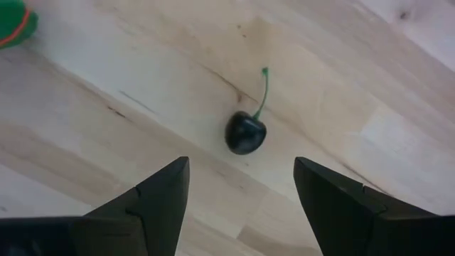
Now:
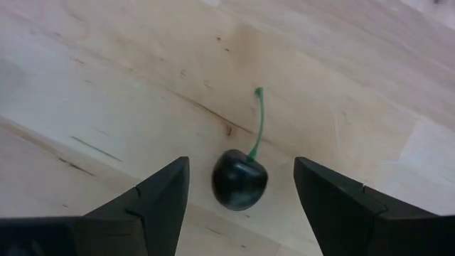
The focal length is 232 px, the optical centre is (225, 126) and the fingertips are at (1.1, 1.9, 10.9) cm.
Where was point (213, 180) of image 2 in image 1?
[226, 132]
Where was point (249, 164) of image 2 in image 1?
[254, 120]
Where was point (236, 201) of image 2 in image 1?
[241, 147]
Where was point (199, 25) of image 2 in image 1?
[225, 15]
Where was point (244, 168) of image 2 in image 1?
[251, 122]
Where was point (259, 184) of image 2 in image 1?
[259, 136]
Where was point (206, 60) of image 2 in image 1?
[228, 42]
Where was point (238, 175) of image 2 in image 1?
[245, 128]
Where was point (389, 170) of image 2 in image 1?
[353, 139]
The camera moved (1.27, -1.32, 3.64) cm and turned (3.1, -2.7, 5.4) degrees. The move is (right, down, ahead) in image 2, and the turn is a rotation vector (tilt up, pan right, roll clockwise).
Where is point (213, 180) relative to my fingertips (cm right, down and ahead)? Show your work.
In image 1: (226, 132)
Lens distortion: small
Corrected for the turn = (226, 132) rotated by (-3.1, 2.7, -5.4) degrees = (238, 144)
Disparity in y = 144 - 180 = -36 px
Pixels from centre = 144 - 126 = 18 px
Depth = (focal length × move down - pixels from centre × move ahead) / disparity = (232 × (-1.32) - 18 × 3.64) / (-36) = (-306.24 - 65.52) / (-36) = -371.76 / (-36) = 10.3 cm
Right of the camera = (x - centre x) × depth / focal length = (213 - 225) × 10.3 / 232 = -0.5 cm
Down from the camera = (y - centre y) × depth / focal length = (180 - 126) × 10.3 / 232 = 2.4 cm
From the fingertips = (right, down, depth) - fingertips = (-0.5, 2.4, 10.3) - (1.1, 1.9, 10.9) = (-1.6, 0.5, -0.6) cm
If I closed now, would that point be between the fingertips? yes
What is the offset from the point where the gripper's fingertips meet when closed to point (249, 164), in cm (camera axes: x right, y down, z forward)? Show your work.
In image 1: (254, 120)
Lens distortion: small
Corrected for the turn = (254, 120) rotated by (-3.1, 2.7, -5.4) degrees = (265, 129)
Disparity in y = 129 - 164 = -35 px
Pixels from centre = 129 - 126 = 3 px
Depth = (focal length × move down - pixels from centre × move ahead) / disparity = (232 × (-1.32) - 3 × 3.64) / (-35) = (-306.24 - 10.92) / (-35) = -317.16 / (-35) = 9.1 cm
Right of the camera = (x - centre x) × depth / focal length = (249 - 225) × 9.1 / 232 = 0.9 cm
Down from the camera = (y - centre y) × depth / focal length = (164 - 126) × 9.1 / 232 = 1.5 cm
From the fingertips = (right, down, depth) - fingertips = (0.9, 1.5, 9.1) - (1.1, 1.9, 10.9) = (-0.2, -0.4, -1.8) cm
If I closed now, would that point be between the fingertips? maybe
